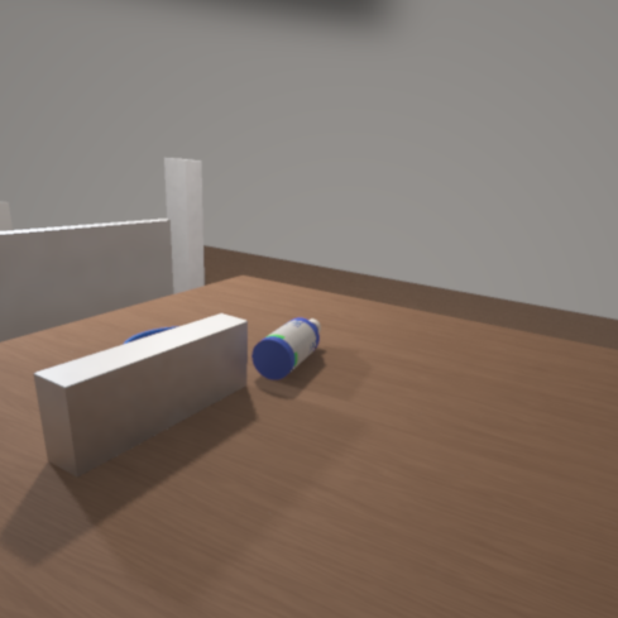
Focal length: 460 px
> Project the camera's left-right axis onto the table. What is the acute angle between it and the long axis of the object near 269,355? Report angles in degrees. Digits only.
68
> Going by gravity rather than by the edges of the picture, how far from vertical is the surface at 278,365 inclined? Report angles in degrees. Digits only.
0
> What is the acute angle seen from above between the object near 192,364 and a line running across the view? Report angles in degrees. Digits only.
58
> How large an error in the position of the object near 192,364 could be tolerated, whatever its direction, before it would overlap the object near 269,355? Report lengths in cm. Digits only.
3
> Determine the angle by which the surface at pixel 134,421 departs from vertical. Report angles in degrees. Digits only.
0
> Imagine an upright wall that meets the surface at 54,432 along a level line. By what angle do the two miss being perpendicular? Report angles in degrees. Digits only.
90
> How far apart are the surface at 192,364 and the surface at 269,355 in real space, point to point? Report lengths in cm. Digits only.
14
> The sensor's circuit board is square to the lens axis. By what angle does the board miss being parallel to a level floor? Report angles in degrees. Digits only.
73
